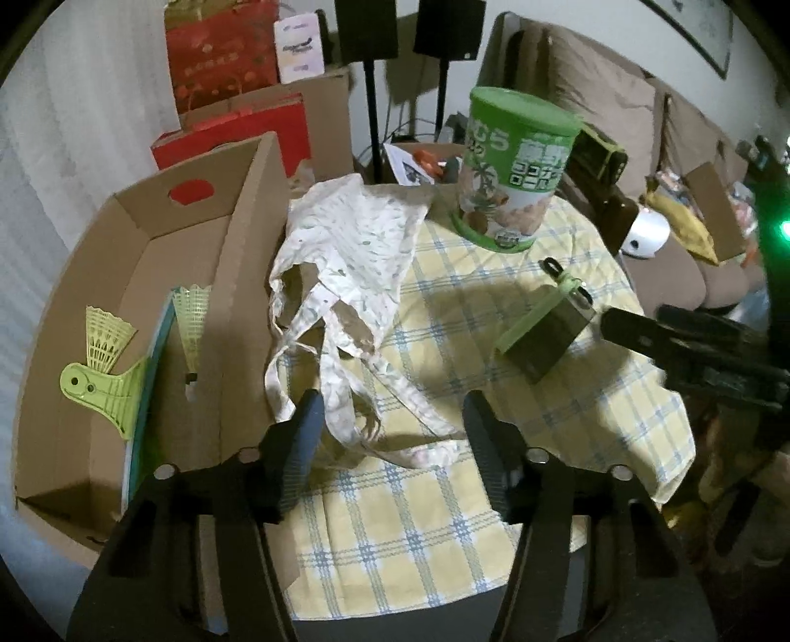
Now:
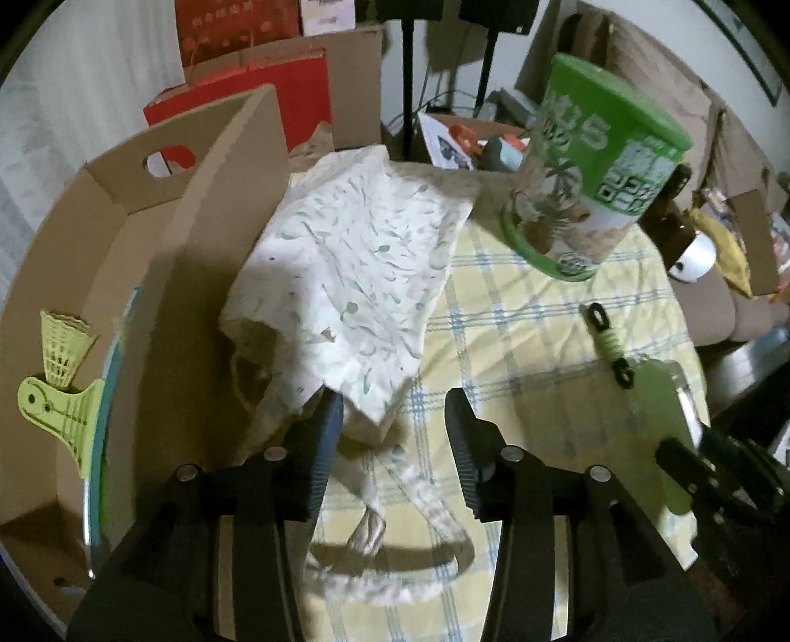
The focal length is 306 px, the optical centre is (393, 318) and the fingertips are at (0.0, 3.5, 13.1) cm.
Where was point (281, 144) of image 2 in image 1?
[284, 177]
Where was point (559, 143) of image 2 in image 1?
[478, 152]
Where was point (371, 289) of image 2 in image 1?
[360, 264]
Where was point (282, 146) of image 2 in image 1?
[284, 179]
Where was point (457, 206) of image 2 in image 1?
[417, 210]
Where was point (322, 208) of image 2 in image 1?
[323, 213]
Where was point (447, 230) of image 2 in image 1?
[410, 227]
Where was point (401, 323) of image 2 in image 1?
[383, 285]
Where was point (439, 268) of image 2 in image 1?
[407, 252]
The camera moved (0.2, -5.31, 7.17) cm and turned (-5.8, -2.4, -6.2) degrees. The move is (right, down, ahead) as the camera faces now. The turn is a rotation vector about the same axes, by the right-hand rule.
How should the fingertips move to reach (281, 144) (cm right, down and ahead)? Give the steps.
In image 1: (284, 177)
Lens distortion: too large to triangulate
Depth ≈ 20.5 cm
Right of the camera ≈ -8.9 cm
Down from the camera ≈ -13.9 cm
From the fingertips = (right, down, depth) - fingertips = (-8.9, -13.9, 20.5) - (0.0, 3.5, 13.1) = (-8.9, -17.4, 7.4) cm
If I closed now, would that point be between the fingertips? no
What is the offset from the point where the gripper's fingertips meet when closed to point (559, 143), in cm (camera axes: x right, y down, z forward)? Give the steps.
In image 1: (478, 152)
Lens distortion: too large to triangulate
Depth ≈ 13.6 cm
Right of the camera ≈ 9.6 cm
Down from the camera ≈ -10.1 cm
From the fingertips = (right, down, depth) - fingertips = (9.6, -10.1, 13.6) - (0.0, 3.5, 13.1) = (9.6, -13.6, 0.5) cm
If I closed now, would that point be between the fingertips? no
